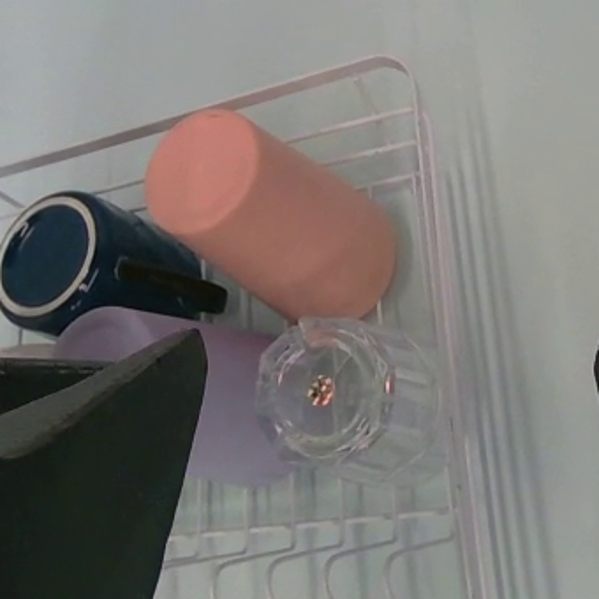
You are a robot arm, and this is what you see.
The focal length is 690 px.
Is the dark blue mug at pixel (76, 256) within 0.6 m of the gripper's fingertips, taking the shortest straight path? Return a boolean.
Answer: true
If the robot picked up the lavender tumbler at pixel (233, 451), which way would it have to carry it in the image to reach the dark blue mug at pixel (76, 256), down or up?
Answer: up
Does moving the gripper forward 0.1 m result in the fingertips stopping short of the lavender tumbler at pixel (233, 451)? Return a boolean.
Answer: false
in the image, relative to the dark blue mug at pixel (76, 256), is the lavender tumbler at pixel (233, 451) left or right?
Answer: right
